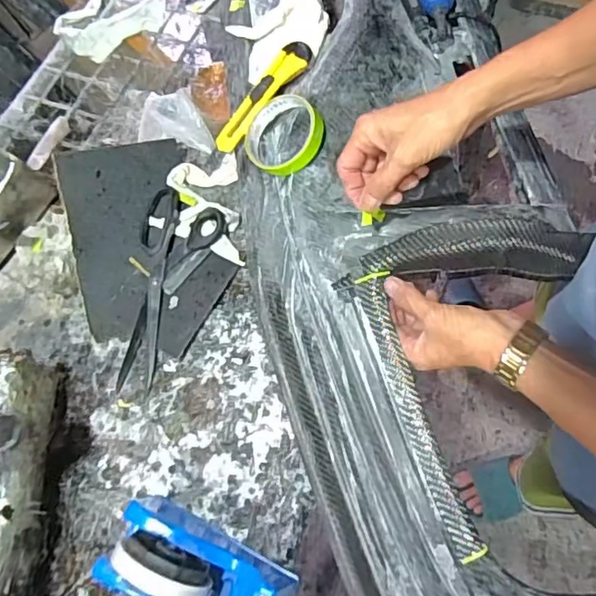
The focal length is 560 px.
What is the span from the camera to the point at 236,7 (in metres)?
0.646

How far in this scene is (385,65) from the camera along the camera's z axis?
559 mm

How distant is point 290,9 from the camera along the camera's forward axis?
0.607 metres

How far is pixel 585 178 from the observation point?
1.501 meters

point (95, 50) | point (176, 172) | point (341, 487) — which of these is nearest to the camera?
point (341, 487)

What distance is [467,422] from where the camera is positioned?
4.432 feet

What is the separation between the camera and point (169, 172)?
0.722 m

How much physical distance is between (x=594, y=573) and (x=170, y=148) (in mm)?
1164

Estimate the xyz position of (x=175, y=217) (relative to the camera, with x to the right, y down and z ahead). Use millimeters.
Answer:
(-148, -106, 708)

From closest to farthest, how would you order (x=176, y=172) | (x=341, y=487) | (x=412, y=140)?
(x=412, y=140) → (x=341, y=487) → (x=176, y=172)

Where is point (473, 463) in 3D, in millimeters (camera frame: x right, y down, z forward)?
(389, 344, 1265)

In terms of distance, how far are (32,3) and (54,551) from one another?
1415mm

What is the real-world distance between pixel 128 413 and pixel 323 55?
1.437ft

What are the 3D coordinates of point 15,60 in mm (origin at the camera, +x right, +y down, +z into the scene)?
(-658, -569, 1317)

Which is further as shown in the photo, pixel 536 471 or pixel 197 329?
pixel 536 471

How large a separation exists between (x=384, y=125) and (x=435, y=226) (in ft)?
0.408

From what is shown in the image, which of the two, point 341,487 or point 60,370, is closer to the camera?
point 341,487

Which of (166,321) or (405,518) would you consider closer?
(405,518)

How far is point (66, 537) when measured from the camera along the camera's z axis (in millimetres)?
631

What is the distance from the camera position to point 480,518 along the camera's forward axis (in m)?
1.249

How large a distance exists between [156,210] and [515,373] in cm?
47.5

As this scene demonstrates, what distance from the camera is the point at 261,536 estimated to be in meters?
0.594

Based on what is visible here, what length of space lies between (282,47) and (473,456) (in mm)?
1027
